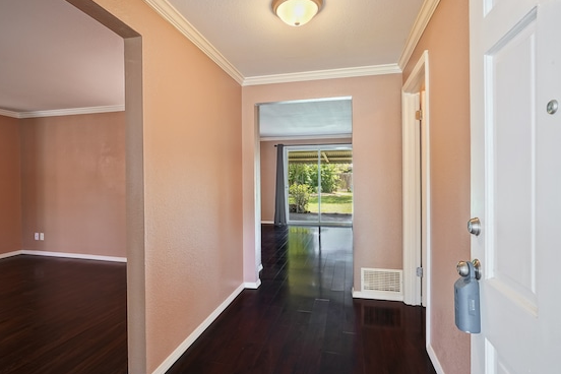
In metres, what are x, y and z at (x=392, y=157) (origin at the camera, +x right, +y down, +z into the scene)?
(1.12, -0.30, 2.89)

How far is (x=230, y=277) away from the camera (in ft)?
9.59

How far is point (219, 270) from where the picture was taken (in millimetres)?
2673

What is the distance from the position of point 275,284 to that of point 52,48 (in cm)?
314

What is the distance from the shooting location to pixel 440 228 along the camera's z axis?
68.3 inches

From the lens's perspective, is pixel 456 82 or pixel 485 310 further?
pixel 456 82

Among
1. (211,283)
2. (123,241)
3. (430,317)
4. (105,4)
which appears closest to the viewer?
(105,4)

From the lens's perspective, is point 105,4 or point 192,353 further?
point 192,353

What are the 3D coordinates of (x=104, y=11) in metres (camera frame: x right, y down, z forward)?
(-0.88, -0.87, 1.37)

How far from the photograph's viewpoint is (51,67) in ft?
8.97

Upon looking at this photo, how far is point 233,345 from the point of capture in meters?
2.14

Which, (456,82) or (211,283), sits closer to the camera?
(456,82)

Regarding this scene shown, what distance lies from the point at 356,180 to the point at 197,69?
185 centimetres

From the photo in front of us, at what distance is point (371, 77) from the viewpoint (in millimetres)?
2899

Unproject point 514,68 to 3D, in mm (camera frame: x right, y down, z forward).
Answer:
(573, -291, 715)

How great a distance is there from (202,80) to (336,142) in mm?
5441

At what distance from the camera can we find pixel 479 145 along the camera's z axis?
894 millimetres

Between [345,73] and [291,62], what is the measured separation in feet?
1.96

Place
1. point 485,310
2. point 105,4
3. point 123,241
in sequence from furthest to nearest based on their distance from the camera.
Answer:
point 123,241 → point 105,4 → point 485,310

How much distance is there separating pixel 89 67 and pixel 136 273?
2259 millimetres

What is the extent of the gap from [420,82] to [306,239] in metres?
4.03

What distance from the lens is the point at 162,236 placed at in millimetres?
1822

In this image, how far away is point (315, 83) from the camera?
119 inches
